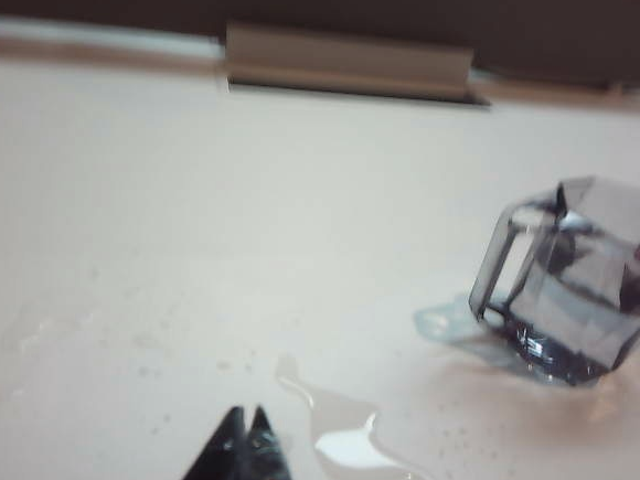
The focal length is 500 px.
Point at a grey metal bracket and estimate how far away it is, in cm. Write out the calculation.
Pixel: (347, 65)
Endpoints: (225, 54), (469, 72)
Size in pixels = √((469 − 225)² + (72 − 54)²) = 245 px
Physical size ≈ 37.5 cm
Depth = focal length × physical size ÷ size in pixels = 500 × 37.5 ÷ 245 = 76.5 cm
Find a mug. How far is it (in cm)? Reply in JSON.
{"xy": [562, 291], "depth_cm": 27.0}
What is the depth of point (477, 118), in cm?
67.1
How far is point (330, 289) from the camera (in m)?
0.332
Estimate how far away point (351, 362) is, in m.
0.282
